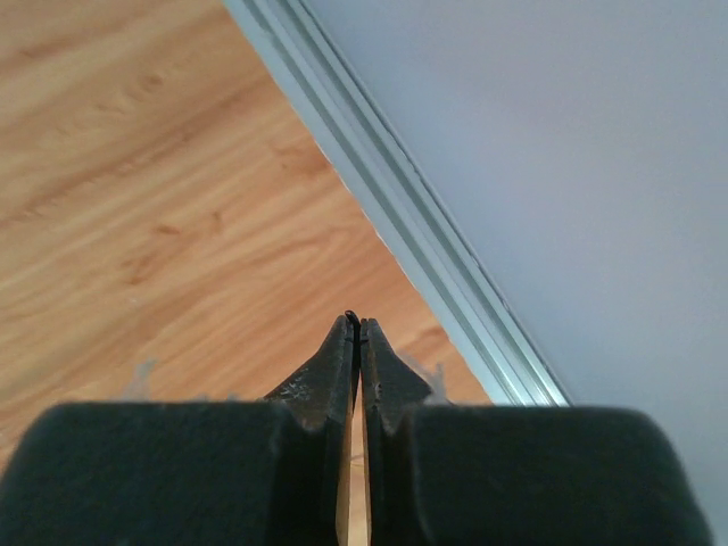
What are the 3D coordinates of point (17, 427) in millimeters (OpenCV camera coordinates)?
(-240, 110, 306)

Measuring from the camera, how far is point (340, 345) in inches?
4.53

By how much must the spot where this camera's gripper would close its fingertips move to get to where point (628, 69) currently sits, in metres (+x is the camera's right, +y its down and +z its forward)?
(0.122, -0.106, 0.040)

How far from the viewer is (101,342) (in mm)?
322

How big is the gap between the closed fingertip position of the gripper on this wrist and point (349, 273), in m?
0.21

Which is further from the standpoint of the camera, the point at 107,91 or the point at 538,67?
the point at 107,91

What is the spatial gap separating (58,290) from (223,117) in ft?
0.59

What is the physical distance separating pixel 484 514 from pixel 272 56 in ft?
1.35

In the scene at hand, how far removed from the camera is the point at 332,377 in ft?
0.30

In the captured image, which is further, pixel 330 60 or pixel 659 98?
pixel 330 60

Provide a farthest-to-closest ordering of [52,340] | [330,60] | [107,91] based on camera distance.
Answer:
[330,60], [107,91], [52,340]

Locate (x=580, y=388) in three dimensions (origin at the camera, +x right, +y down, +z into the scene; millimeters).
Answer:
(188, 101, 375)

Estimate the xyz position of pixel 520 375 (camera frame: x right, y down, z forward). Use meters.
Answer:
(0.145, 0.097, 0.402)

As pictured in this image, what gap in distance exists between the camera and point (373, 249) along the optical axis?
1.194ft

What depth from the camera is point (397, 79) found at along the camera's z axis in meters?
0.35

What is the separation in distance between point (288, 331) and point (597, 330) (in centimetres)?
22.6

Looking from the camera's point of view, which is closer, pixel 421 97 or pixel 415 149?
pixel 421 97

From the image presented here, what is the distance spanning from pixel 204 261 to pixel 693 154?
1.010 feet

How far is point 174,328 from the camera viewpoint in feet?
1.09

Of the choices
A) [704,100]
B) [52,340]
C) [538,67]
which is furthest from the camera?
[52,340]

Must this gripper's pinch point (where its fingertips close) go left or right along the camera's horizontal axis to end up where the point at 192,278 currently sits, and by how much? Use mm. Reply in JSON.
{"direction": "left", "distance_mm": 122}

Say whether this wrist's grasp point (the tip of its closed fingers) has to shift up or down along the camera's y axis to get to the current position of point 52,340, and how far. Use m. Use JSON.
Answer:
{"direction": "down", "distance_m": 0.032}

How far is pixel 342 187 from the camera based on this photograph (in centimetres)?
36.9

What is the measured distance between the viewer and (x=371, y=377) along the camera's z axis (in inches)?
3.69

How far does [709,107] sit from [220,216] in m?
0.30

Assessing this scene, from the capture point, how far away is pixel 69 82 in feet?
1.13

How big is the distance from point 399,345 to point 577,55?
0.23 meters
